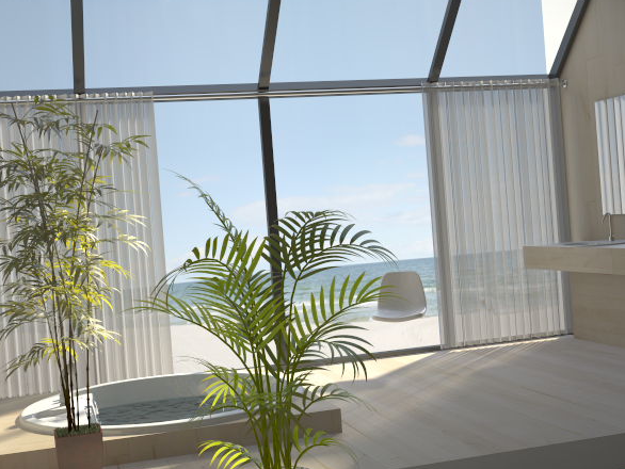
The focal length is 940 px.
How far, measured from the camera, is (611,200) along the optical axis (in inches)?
280

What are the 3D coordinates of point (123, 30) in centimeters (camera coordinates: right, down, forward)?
(-339, -366, 1689)

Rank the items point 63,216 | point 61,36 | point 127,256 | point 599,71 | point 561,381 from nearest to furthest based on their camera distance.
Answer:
point 63,216 → point 561,381 → point 127,256 → point 599,71 → point 61,36

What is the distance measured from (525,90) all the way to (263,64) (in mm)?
2170

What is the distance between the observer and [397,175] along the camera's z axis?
17.6 m

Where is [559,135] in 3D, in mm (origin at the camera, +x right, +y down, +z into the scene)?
(1999, -799, 7611)

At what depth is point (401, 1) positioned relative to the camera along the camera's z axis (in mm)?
17593

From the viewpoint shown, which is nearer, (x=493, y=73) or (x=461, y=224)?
(x=461, y=224)

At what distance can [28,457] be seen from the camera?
450 cm

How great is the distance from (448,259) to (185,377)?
2330 mm

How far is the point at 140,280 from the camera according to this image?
6.71 m

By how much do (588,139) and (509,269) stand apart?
1194 millimetres

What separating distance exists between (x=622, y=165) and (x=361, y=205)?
1079 cm

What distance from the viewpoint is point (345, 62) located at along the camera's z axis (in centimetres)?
1757

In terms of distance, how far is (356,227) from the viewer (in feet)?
57.9

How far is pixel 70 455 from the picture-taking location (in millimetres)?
4092

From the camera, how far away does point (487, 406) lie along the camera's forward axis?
5.28 m

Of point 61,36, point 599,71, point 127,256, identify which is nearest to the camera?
point 127,256

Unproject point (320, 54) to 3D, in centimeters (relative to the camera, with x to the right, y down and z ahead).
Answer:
(15, -335, 1754)

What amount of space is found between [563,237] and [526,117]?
3.33 feet

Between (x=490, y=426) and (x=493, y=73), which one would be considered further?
(x=493, y=73)

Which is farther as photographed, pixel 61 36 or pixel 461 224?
pixel 61 36

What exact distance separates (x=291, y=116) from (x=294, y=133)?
322 mm
